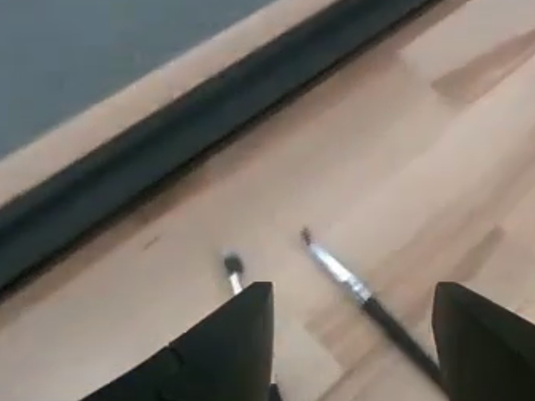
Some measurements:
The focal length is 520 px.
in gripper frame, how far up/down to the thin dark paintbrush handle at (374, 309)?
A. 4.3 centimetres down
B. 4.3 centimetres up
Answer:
A
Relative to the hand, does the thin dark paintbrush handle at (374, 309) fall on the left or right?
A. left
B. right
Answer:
B
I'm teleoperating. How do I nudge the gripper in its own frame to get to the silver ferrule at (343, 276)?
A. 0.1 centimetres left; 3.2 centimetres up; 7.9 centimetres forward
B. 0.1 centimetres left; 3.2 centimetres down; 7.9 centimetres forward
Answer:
B
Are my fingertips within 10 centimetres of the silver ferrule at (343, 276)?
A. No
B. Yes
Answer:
B
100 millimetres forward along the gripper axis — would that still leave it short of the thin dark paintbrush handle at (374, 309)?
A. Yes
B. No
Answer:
B
